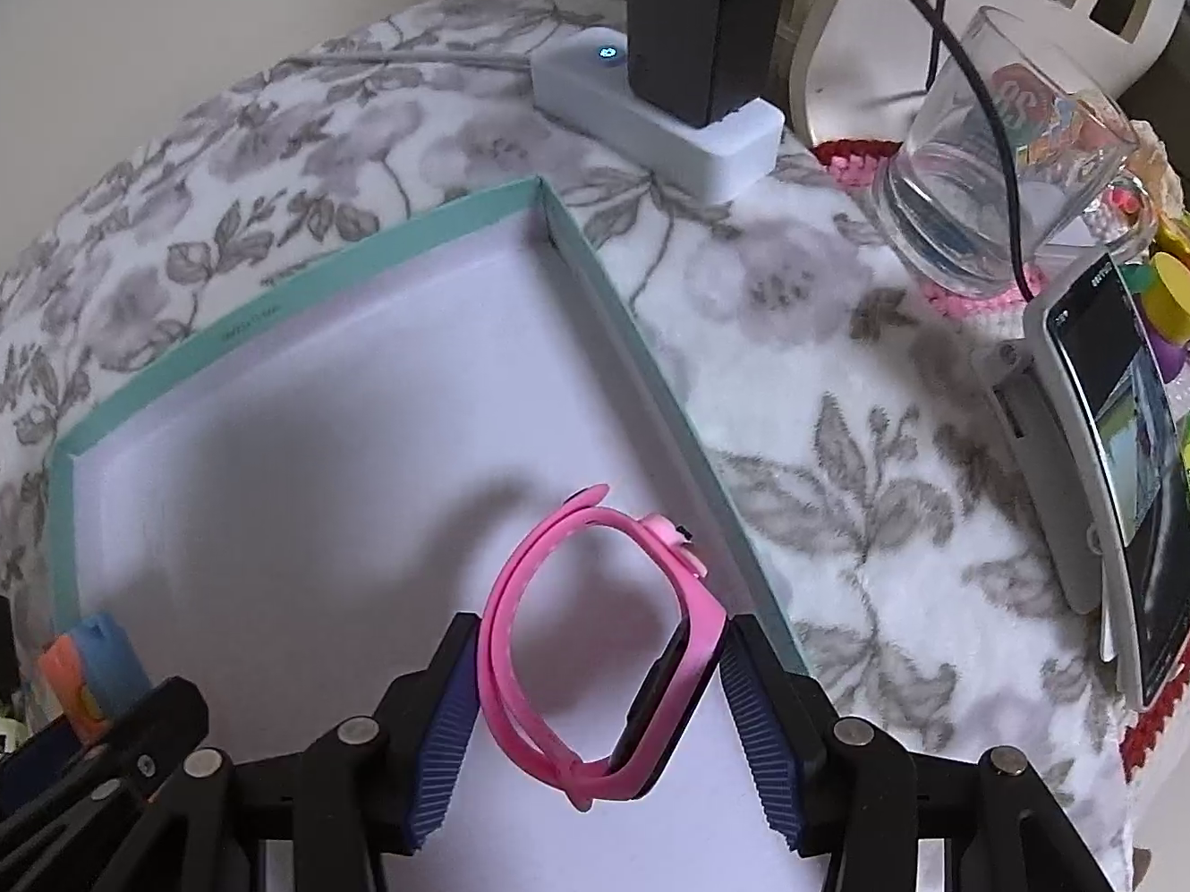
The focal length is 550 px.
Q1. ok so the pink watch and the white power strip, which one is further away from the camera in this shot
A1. The white power strip

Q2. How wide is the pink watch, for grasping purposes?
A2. About 4.8 cm

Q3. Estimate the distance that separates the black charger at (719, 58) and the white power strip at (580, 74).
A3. About 7.8 cm

